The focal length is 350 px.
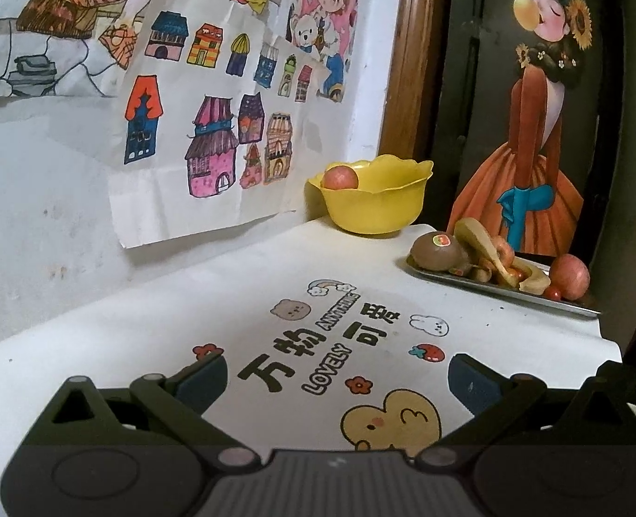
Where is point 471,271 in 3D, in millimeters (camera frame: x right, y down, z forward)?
(210, 16, 443)

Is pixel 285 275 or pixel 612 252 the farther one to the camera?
pixel 612 252

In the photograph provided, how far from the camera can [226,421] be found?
17.5cm

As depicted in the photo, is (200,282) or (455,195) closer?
(200,282)

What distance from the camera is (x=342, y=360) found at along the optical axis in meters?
0.25

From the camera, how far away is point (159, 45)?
0.24 m

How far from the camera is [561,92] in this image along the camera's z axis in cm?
86.0

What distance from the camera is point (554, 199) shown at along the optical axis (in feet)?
3.26

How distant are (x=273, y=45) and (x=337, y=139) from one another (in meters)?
0.31

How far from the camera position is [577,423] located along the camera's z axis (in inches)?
2.15

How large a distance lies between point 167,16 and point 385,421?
0.37 metres

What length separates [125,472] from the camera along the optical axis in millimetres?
47

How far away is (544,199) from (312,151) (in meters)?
0.87

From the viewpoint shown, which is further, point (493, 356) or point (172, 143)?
point (172, 143)

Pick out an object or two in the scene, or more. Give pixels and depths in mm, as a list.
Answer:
- metal tray (563, 307): 360 mm
- brown kiwi (438, 252): 405 mm
- white table cover (326, 336): 278 mm
- yellow bowl (375, 203): 524 mm

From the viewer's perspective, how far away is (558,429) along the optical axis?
55 millimetres

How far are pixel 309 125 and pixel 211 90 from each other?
253mm

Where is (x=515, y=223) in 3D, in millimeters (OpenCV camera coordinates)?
(648, -122, 1003)
